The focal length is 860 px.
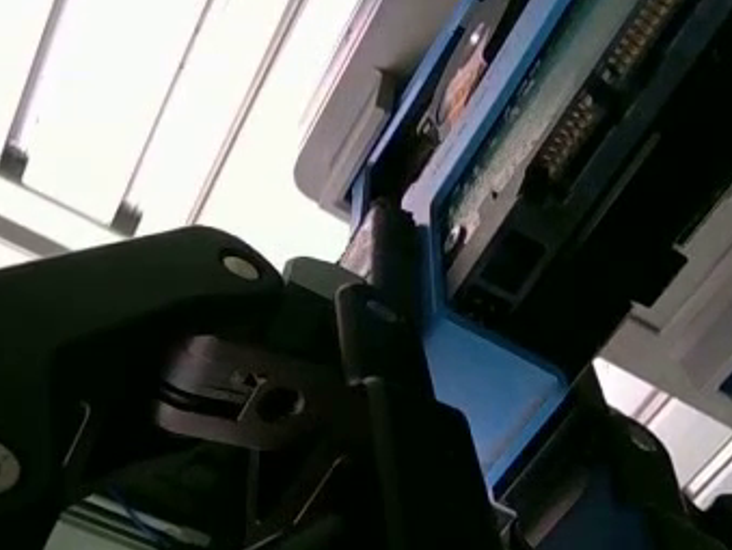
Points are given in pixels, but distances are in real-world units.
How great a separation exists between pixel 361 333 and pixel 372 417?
20 millimetres

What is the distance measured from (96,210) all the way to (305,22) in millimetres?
95

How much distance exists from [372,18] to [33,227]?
0.135 metres

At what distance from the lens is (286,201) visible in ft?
0.943

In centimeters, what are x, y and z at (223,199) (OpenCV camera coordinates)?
(-4.7, -2.4, 28.8)

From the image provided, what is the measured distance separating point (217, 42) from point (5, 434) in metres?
0.211

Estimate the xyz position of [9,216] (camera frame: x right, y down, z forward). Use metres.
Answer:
(-0.120, -0.019, 0.296)

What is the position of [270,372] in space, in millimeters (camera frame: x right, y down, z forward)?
(-12, 12, 107)

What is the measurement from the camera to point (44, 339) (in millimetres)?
86

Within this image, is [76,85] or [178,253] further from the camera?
[76,85]

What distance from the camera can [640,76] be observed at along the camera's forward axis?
0.371ft

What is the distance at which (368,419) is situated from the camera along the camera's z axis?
3.59 inches

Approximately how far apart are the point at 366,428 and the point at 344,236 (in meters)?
0.203

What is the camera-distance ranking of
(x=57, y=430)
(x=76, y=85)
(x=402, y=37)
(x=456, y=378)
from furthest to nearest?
(x=76, y=85), (x=402, y=37), (x=456, y=378), (x=57, y=430)

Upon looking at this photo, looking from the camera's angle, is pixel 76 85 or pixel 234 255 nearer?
pixel 234 255

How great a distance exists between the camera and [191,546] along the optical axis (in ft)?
3.785

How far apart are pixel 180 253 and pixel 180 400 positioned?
1.8 centimetres

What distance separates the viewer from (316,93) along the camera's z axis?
0.885 ft

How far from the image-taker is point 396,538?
2.95 inches

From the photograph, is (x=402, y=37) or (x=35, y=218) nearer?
(x=402, y=37)

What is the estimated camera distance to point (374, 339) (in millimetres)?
108

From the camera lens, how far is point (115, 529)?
4.092 ft

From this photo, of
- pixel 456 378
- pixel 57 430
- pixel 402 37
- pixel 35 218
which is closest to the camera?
pixel 57 430
